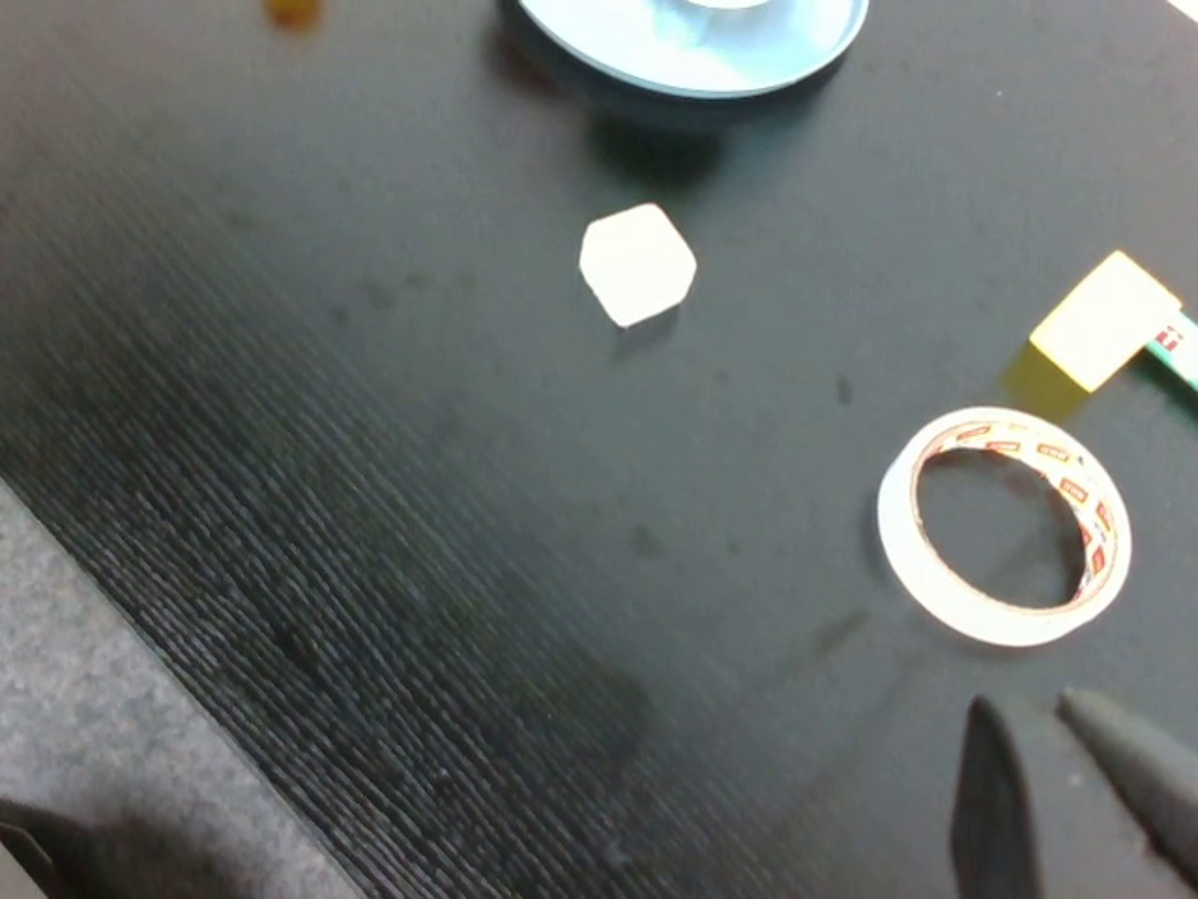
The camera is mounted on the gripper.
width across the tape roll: 0.091 m
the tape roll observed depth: 0.454 m
